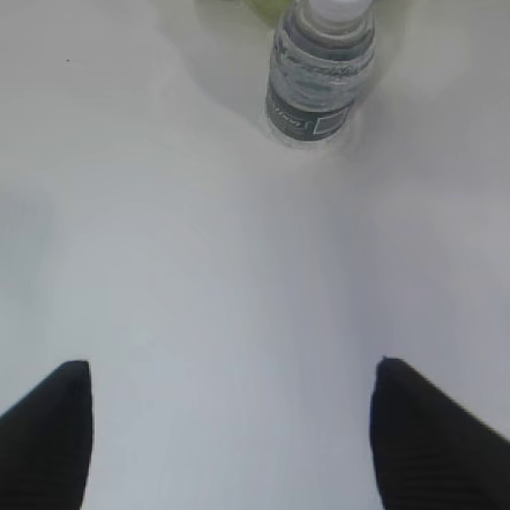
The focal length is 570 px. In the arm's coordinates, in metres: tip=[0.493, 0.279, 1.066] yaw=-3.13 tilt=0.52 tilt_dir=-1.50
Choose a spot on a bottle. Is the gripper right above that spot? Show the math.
Bottle: pixel (321, 65)
Where the gripper would land: (241, 357)
Gap right in the image ≈ 0.044 m
Gap up in the image ≈ 0.159 m
Image right, in the arm's axes = (cos(yaw), sin(yaw)) = (cos(-3.13), sin(-3.13)) = (-1.000, -0.012)
Image up, in the arm's axes = (-sin(yaw), cos(yaw)) = (0.012, -1.000)
Move = gap right * image right + gap up * image up = 0.044 * (-1.000, -0.012) + 0.159 * (0.012, -1.000) = (-0.042, -0.160) m
Goal = tip + move = (0.493, 0.279) + (-0.042, -0.160) = (0.451, 0.119) m
Distance to move = sqrt((-0.042)^2 + (-0.160)^2) = 0.165 m
Lined up (within 0.02 m)? 0.165 >= 0.02, so no
